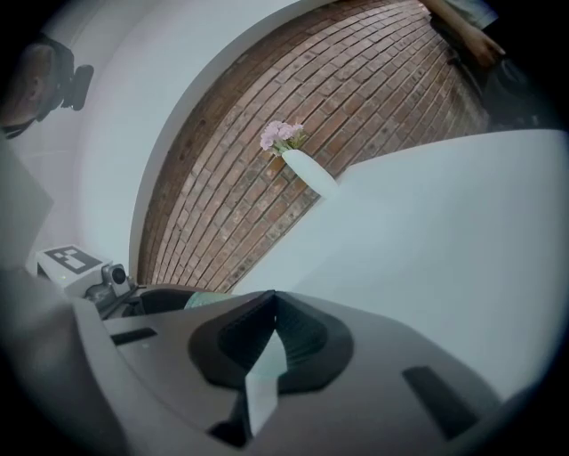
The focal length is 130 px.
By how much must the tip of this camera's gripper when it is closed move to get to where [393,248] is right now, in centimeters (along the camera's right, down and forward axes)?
(12.4, -3.1, 0.7)

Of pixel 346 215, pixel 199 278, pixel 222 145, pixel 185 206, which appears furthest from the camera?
pixel 199 278

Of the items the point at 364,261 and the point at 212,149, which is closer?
the point at 364,261

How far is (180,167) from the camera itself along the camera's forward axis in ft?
1.732

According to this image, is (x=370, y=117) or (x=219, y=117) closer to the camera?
(x=370, y=117)

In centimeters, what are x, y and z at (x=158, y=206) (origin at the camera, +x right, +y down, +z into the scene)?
(-68.5, -12.1, 59.9)

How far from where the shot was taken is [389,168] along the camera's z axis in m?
0.203

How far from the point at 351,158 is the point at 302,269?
1.507ft

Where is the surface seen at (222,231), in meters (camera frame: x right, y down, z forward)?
(-0.269, 0.017, 0.600)

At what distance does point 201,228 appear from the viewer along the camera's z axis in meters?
0.610

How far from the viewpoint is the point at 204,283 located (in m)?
0.721

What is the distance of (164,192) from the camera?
573mm

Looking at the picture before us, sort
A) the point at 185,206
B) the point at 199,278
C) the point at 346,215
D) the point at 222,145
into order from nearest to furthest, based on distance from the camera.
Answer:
the point at 346,215 < the point at 222,145 < the point at 185,206 < the point at 199,278

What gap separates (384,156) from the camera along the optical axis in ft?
0.819

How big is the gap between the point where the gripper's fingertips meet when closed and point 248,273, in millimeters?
578

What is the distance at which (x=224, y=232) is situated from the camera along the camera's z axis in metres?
0.601

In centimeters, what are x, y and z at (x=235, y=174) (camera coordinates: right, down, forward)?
(-18.6, -22.1, 51.8)

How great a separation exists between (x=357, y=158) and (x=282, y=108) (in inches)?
13.83

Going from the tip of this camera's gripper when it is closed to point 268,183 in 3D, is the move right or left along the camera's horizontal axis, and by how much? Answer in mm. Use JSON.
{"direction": "left", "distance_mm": 41}

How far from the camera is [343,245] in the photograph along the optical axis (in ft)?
0.635

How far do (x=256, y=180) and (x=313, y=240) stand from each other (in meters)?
0.353

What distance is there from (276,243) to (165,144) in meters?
0.667

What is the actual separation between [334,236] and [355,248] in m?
0.069

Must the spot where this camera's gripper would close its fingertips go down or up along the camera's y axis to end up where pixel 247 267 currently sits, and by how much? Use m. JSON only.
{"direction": "down", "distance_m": 0.147}

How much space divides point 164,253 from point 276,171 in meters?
0.850

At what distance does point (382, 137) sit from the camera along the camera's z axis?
0.401m
